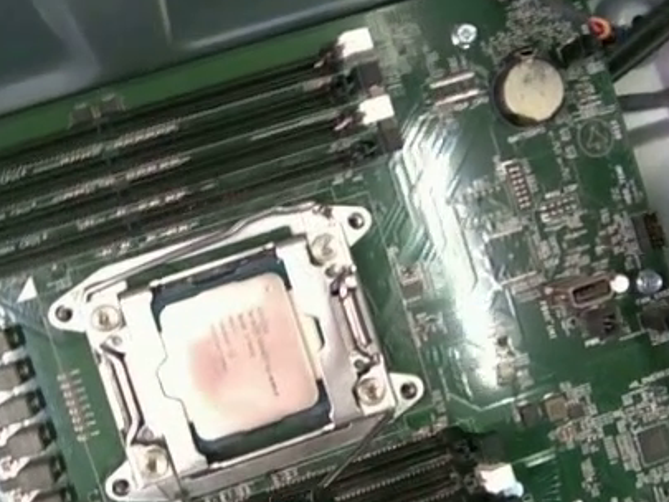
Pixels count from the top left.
the surface at (x=559, y=278) distance from lens (cm)	22.1
the surface at (x=389, y=378) z distance from camera (cm)	20.6
the cpu cover @ (x=342, y=306) depth (from camera) (cm)	20.1
